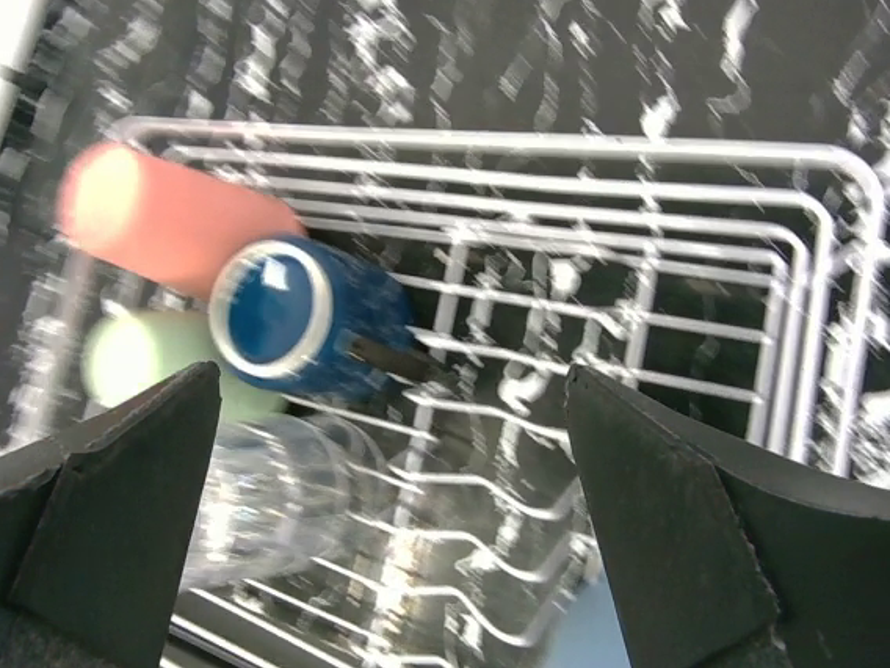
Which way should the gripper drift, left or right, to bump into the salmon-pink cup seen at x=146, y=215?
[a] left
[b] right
[a]
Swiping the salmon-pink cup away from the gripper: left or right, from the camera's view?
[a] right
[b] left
[b]
